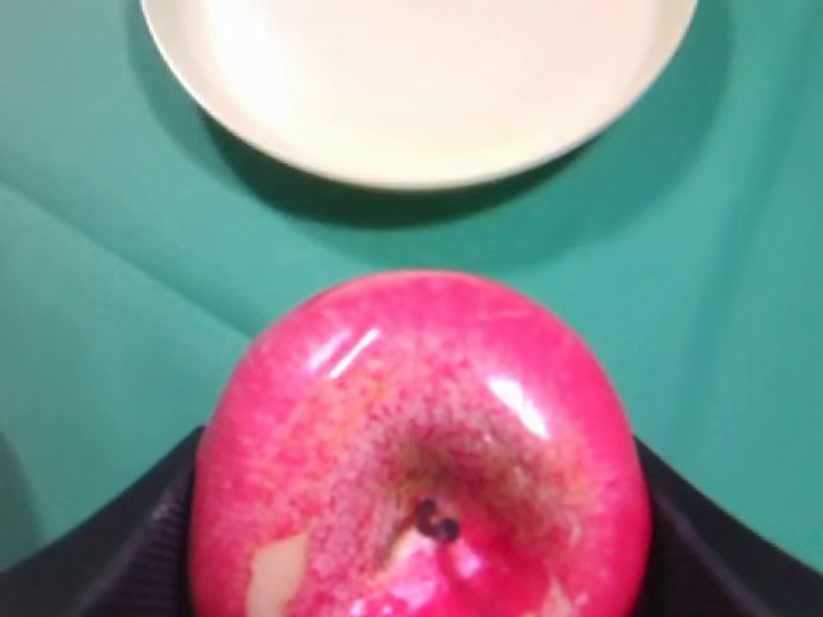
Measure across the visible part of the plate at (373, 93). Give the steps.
Physical size: about 13.4 cm
Opposite edges: (190, 94), (642, 94)
Apparent size = 642 - 190 = 452 px
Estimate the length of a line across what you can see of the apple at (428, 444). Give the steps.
Physical size: about 6.1 cm
Opposite edges: (201, 444), (633, 444)
Apparent size = 633 - 201 = 432 px
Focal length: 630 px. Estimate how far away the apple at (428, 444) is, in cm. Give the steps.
Depth = focal length * physical size / apparent size = 630 * 6.1 / 432 = 8.9 cm
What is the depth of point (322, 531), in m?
0.080
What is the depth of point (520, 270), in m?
0.197
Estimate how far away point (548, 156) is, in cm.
18.2
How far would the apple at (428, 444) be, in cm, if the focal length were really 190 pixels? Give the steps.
Depth = focal length * physical size / apparent size = 190 * 6.1 / 432 = 2.7 cm
